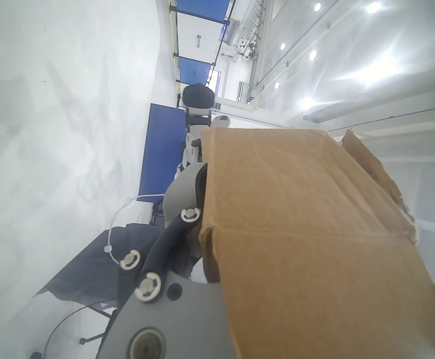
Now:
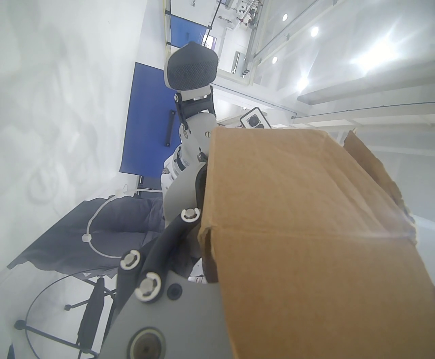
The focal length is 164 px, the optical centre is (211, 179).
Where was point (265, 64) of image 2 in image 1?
[268, 90]
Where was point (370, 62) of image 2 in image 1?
[372, 76]
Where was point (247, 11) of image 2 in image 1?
[247, 45]
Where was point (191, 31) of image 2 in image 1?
[197, 68]
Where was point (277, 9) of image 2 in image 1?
[274, 40]
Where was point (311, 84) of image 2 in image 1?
[316, 103]
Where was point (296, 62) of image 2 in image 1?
[298, 85]
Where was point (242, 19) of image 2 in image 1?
[242, 53]
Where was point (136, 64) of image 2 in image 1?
[151, 104]
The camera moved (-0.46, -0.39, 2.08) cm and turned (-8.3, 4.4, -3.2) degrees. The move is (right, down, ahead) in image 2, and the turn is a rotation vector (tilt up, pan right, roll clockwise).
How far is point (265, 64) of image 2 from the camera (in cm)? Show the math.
In image 1: (268, 90)
Lens distortion: too large to triangulate
Depth by eye ≈ 644.6 cm
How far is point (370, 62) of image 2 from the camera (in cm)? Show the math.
In image 1: (372, 76)
Lens distortion: too large to triangulate
Depth by eye ≈ 383.2 cm
